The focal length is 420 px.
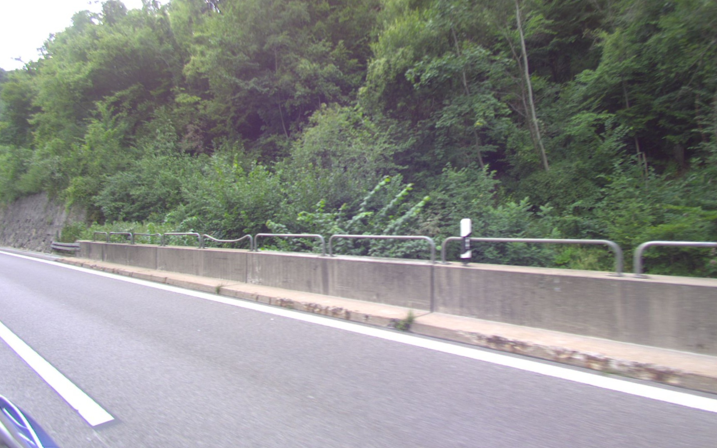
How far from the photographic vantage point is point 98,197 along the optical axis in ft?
72.9

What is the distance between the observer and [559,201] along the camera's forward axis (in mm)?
18018

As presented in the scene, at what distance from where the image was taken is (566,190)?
1811cm

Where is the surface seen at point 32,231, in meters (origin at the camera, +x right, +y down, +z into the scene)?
(-21.62, 0.51, 27.76)

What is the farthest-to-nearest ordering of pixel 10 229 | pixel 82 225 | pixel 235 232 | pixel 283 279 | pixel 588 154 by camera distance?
1. pixel 10 229
2. pixel 82 225
3. pixel 588 154
4. pixel 235 232
5. pixel 283 279

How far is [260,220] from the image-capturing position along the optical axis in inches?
573

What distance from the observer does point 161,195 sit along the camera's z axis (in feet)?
68.4

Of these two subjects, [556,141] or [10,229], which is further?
[10,229]

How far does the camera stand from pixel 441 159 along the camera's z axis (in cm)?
2054

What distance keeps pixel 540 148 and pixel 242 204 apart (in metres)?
13.7

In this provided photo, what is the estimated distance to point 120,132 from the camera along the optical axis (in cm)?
2629

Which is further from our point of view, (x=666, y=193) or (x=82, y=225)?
(x=82, y=225)

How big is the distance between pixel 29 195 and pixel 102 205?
55.5ft

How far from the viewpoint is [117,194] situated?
21.9 m

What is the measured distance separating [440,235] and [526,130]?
414 inches

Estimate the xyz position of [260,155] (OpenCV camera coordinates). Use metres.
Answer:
(-5.68, -3.86, 24.08)

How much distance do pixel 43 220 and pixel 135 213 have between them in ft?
32.7

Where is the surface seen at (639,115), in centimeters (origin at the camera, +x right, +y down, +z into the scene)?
(1345, -506, 1984)

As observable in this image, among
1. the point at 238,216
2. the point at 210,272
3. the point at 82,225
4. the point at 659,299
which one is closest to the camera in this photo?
the point at 659,299

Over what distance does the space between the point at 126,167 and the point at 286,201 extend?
570 inches

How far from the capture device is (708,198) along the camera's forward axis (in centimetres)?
1521

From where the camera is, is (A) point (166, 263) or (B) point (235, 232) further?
(B) point (235, 232)

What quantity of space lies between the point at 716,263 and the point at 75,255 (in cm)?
2356
